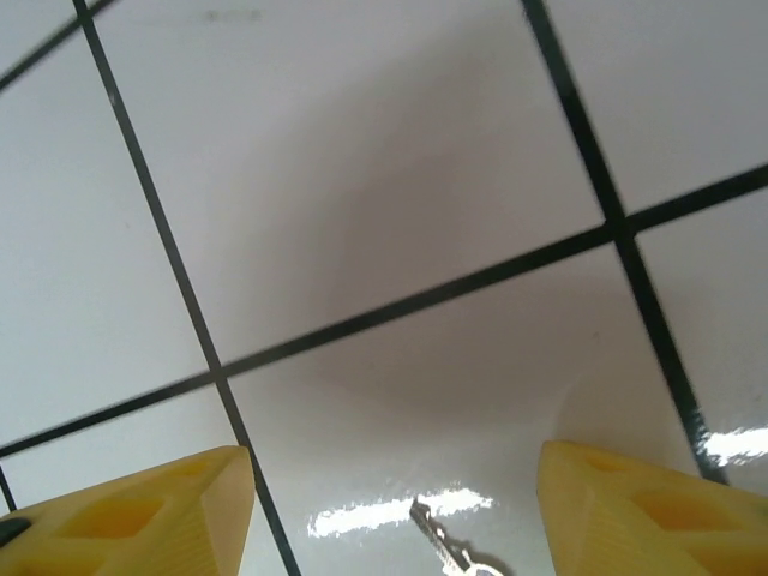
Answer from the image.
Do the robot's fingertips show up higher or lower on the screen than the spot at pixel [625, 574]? The robot's fingertips are higher in the picture.
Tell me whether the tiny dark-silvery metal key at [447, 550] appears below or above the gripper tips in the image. The tiny dark-silvery metal key at [447, 550] appears below the gripper tips in the image.
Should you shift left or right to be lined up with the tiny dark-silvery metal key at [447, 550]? In the photo, the tiny dark-silvery metal key at [447, 550] is found to the right of the gripper.
